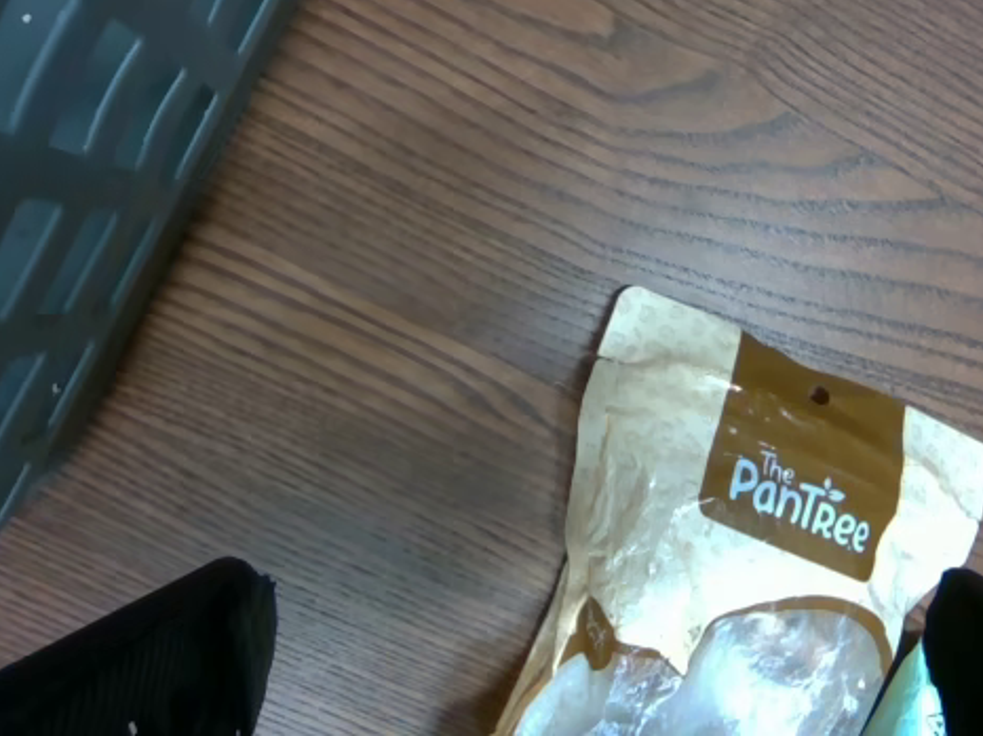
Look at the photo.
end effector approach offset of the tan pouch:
10.4 centimeters
